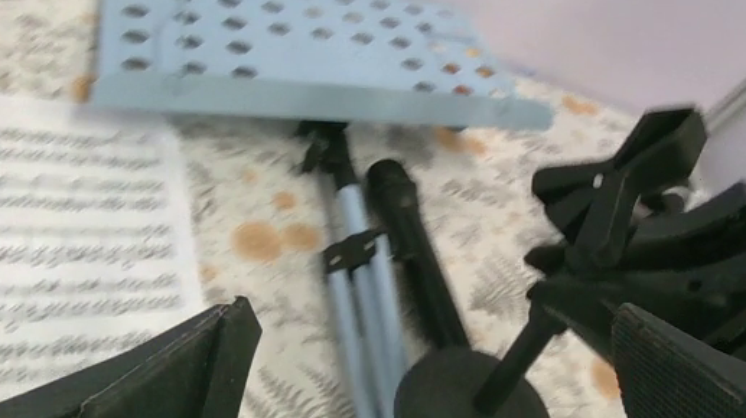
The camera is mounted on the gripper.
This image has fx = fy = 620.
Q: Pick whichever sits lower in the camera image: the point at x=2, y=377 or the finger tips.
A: the point at x=2, y=377
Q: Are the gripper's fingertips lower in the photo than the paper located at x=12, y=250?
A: yes
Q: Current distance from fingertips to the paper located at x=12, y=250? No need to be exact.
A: 376mm
